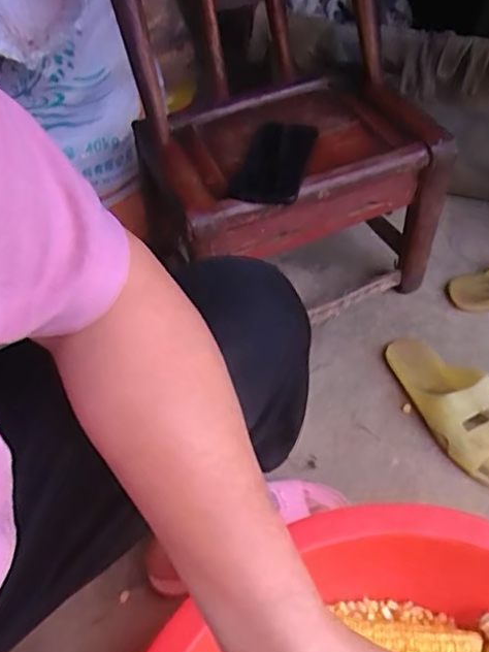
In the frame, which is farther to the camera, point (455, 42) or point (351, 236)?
point (351, 236)

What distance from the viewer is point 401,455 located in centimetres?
77.9

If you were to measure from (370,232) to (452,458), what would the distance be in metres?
0.381

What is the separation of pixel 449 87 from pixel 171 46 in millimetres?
569

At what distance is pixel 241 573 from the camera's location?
295 millimetres

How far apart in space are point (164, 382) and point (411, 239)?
620 mm

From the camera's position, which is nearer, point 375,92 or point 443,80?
point 375,92

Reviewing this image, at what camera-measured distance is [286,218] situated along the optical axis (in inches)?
28.36

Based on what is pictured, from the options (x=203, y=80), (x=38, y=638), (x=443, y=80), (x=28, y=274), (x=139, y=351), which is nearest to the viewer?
(x=28, y=274)

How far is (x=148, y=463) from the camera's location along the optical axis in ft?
1.017

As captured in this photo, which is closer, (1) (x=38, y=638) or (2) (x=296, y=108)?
(1) (x=38, y=638)

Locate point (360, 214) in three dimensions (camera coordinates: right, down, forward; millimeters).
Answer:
(158, -153, 777)

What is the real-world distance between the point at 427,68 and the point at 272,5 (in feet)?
0.799

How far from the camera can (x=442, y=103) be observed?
3.058 ft

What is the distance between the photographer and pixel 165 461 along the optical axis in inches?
12.00

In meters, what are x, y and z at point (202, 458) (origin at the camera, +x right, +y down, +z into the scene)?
(-0.021, 0.066, 0.305)

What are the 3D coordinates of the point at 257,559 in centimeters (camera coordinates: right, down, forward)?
(0.7, 11.2, 29.8)

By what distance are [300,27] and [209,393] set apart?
2.437 feet

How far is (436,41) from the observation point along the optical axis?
0.789 m

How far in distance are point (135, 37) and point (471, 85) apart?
52.4 cm

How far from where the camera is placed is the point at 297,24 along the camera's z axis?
2.834 ft

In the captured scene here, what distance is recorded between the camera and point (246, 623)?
294mm

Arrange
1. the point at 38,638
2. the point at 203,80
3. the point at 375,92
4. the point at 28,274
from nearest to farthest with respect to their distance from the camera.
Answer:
the point at 28,274
the point at 38,638
the point at 375,92
the point at 203,80
